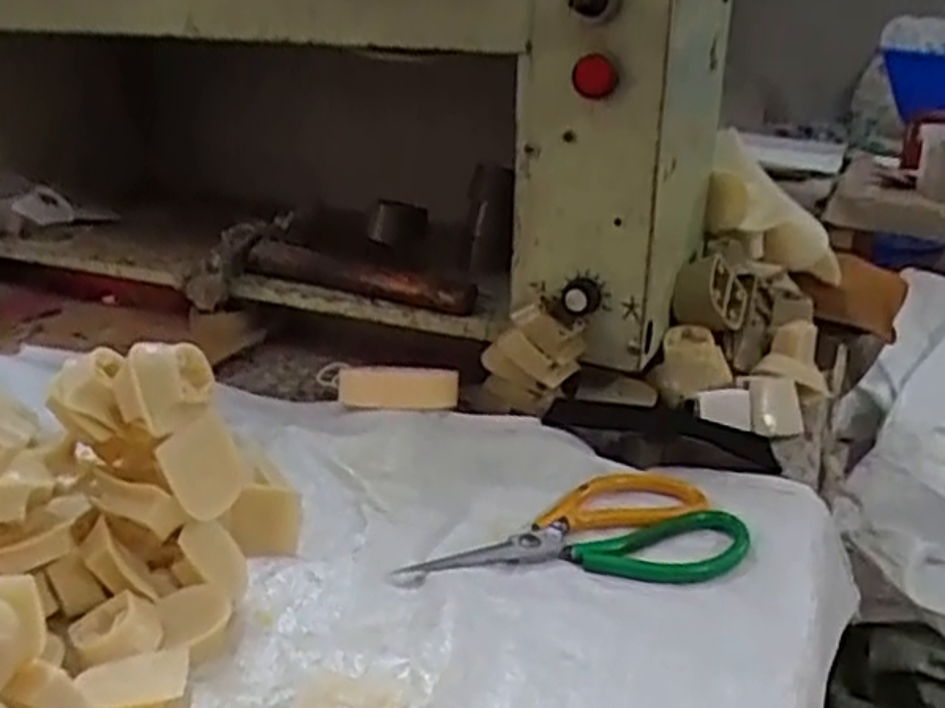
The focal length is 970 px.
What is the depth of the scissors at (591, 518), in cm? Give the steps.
Opposite edges: (407, 565), (732, 570)
Physical span parallel to the image plane ≈ 18.4 cm
Span in pixels = √((732 − 407)² + (570 − 565)²) = 325 px
Depth = focal length × physical span ÷ span in pixels = 970 × 18.4 ÷ 325 = 54.9 cm
